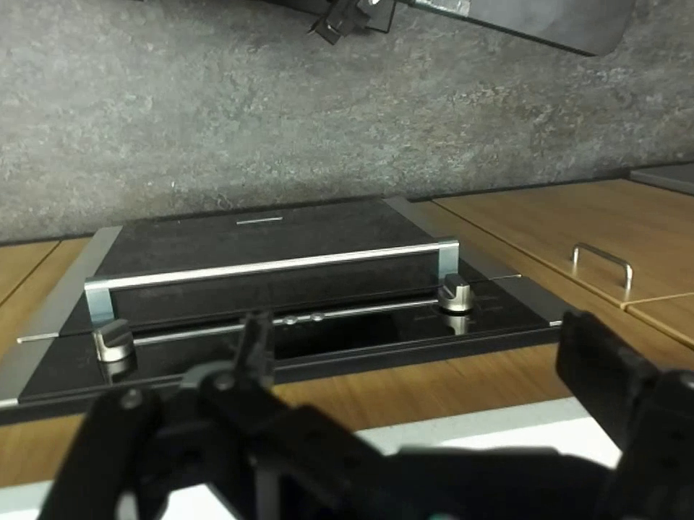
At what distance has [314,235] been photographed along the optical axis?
79.0 cm

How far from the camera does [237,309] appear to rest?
2.131 ft

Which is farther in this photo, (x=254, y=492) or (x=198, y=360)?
(x=198, y=360)

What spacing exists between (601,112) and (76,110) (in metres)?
1.186

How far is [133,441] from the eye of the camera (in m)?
0.093

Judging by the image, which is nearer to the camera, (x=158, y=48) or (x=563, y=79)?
(x=158, y=48)

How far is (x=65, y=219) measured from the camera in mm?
1124

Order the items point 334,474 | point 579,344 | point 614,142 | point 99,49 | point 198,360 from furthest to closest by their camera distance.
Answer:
point 614,142 → point 99,49 → point 198,360 → point 579,344 → point 334,474

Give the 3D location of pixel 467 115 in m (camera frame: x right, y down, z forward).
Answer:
(0.274, -0.332, 1.241)

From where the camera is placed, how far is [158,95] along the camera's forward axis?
108.2cm

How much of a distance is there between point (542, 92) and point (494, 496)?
1.319 m

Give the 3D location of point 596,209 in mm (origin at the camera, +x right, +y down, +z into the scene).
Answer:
(452, -93, 1001)

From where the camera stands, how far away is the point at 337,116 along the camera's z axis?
1178 mm

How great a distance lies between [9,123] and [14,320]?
0.557m

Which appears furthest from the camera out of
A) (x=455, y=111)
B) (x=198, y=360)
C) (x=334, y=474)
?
(x=455, y=111)

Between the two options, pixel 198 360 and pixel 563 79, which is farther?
pixel 563 79

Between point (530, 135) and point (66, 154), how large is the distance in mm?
1049

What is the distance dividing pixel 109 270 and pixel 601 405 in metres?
0.664

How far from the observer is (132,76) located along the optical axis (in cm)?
106.1

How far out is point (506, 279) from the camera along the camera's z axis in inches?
27.01

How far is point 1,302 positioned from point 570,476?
86.5cm

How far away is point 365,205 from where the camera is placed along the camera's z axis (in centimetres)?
101.1

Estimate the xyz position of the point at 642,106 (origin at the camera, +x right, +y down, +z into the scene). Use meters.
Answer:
(0.705, -0.369, 1.325)
